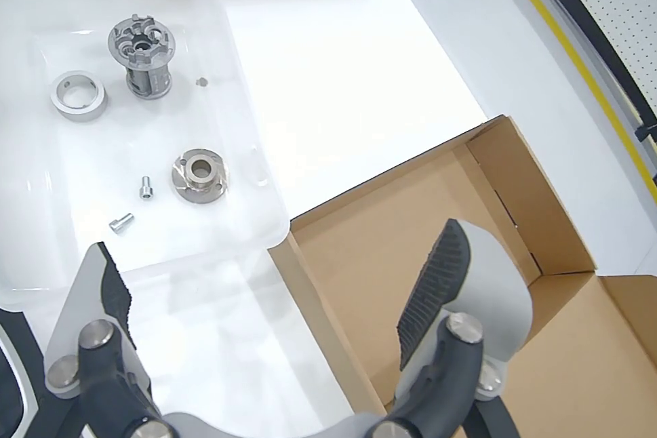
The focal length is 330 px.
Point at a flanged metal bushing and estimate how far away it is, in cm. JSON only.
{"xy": [141, 44], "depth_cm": 28.0}
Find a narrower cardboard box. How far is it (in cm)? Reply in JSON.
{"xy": [611, 380], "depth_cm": 28.1}
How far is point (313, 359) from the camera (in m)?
0.299
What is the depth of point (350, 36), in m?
0.414
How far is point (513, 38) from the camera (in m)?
1.300
